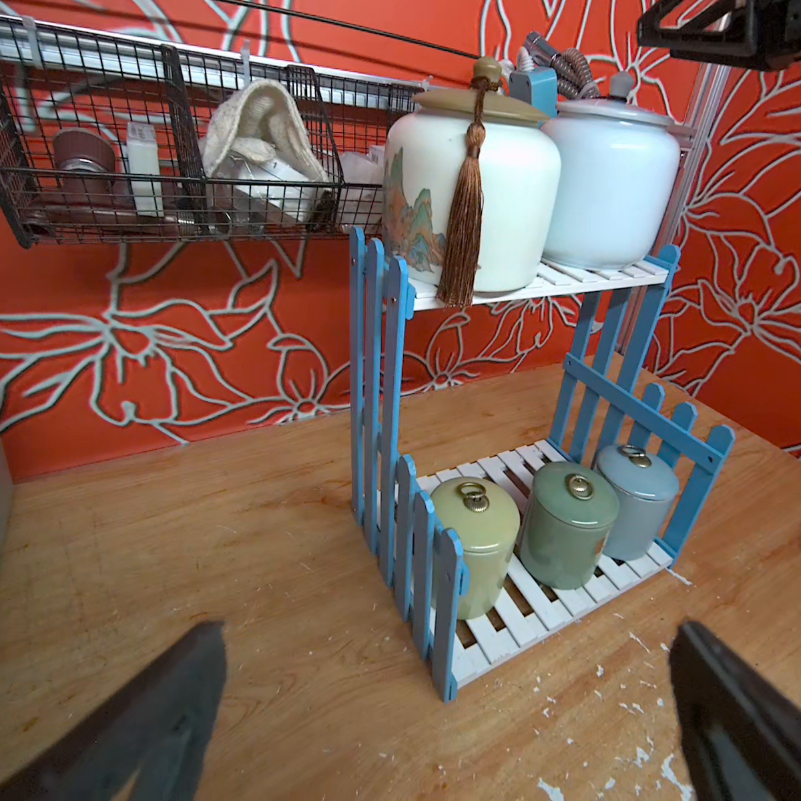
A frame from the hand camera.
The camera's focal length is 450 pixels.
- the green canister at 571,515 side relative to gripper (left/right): right
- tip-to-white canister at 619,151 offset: right: 0.132 meters / up: 0.084 meters / forward: 0.311 meters
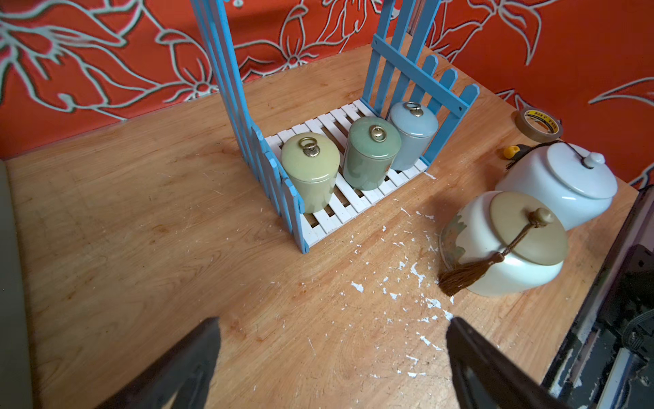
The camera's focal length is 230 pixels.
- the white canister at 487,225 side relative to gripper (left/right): right
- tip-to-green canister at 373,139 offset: right: 0.061 meters / up: 0.009 meters / forward: 0.265 meters
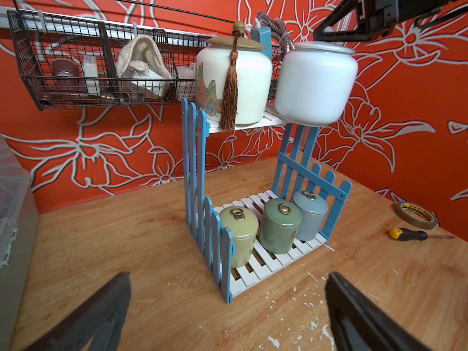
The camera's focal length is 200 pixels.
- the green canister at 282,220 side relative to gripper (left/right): right
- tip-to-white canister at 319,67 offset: right: 0.135 meters / up: 0.083 meters / forward: 0.255 meters
